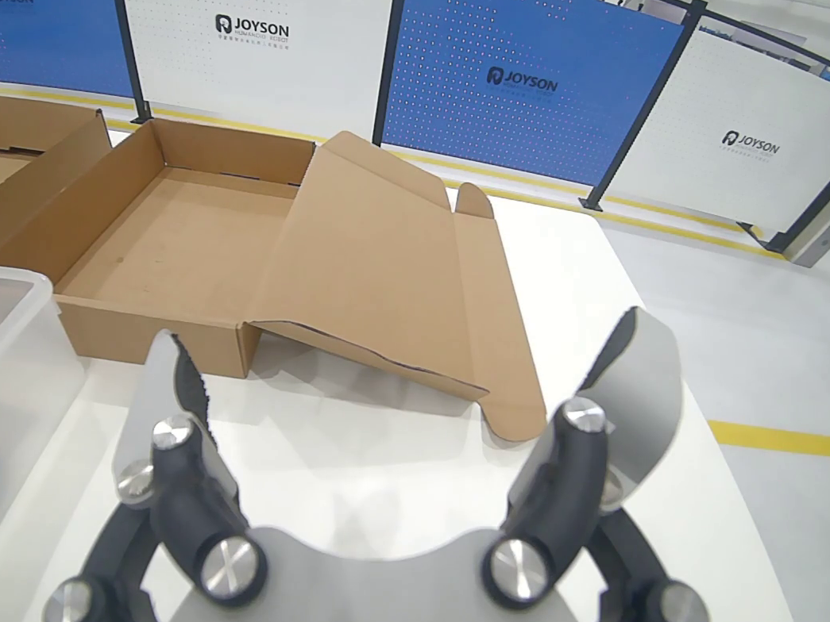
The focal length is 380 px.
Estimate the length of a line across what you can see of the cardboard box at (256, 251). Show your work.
Actual size: about 47.9 cm
Edge pixels: (41, 209), (516, 303)
Size in the image = sqrt((516 - 41)^2 + (303 - 209)^2) = 484 px
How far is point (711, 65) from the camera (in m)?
1.841
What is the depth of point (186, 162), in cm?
50.5
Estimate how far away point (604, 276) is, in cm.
49.6
